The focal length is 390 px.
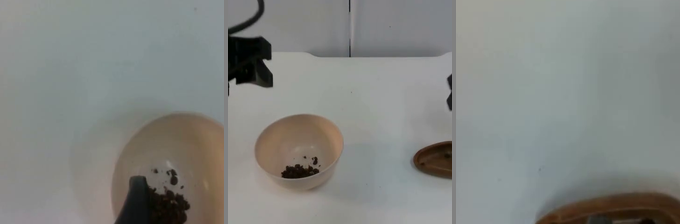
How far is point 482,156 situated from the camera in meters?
0.25

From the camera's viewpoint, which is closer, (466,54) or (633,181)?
(633,181)

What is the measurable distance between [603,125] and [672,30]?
70 mm

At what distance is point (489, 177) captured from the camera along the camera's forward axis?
0.25 meters

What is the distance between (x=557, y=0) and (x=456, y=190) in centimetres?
13.6

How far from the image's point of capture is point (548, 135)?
246 millimetres

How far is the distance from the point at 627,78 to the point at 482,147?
101mm

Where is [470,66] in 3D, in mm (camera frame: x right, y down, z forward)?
(-63, -29, 259)

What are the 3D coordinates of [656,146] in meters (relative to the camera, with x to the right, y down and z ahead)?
(0.053, 0.021, 0.235)

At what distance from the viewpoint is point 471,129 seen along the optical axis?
25.5 cm

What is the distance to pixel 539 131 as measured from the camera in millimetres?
248

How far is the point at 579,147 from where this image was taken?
0.24 meters

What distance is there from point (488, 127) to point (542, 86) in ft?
0.14

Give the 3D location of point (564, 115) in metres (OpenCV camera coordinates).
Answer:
(-0.002, 0.002, 0.246)

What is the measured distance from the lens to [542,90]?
250 mm

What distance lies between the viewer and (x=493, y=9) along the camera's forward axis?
260mm

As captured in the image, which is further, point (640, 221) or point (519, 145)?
point (519, 145)

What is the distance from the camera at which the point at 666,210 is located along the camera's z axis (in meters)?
0.21

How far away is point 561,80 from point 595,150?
49 millimetres

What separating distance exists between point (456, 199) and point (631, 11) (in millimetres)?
161

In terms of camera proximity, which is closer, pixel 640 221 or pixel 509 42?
pixel 640 221
